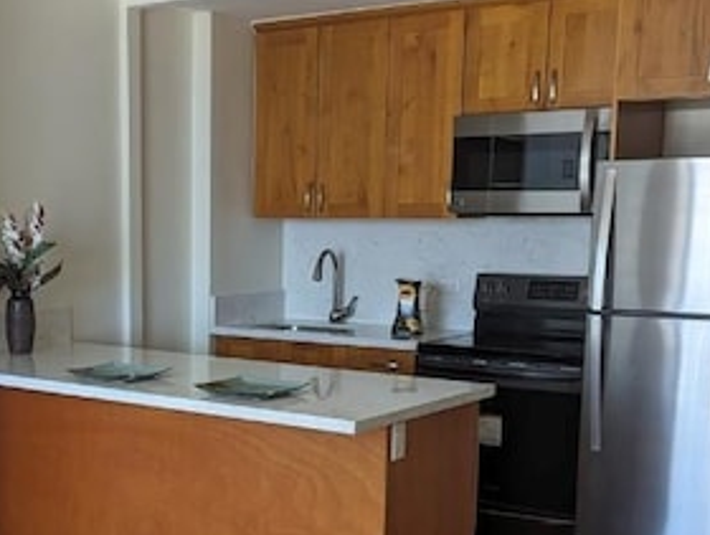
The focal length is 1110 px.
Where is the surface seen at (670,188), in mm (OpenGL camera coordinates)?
(1051, 251, -4005)

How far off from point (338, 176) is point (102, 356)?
5.10 feet

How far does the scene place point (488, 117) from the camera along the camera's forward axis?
480 centimetres

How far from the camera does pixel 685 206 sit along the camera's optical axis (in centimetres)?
398

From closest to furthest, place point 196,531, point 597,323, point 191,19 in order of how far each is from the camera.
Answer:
1. point 196,531
2. point 597,323
3. point 191,19

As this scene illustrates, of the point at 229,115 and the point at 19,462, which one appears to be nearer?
the point at 19,462

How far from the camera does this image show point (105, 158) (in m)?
4.78

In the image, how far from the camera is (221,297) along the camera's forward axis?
209 inches

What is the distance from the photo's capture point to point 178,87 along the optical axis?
204 inches

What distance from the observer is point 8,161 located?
4.32m

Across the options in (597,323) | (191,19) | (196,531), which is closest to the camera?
(196,531)

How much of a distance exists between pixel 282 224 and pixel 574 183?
1.70 meters

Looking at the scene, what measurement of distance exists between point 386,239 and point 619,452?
1763 millimetres

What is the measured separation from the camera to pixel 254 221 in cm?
555

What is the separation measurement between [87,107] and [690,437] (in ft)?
8.87

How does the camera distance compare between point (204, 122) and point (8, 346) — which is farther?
point (204, 122)

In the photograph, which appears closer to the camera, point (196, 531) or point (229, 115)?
point (196, 531)

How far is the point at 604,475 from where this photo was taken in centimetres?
416

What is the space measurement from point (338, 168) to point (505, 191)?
0.86m

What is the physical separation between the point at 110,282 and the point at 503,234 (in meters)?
1.78

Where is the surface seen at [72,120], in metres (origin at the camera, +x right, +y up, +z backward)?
(-1.18, 0.62, -4.62)

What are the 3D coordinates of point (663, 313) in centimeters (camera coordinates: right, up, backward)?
(105, -17, -403)

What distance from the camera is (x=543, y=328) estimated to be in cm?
463
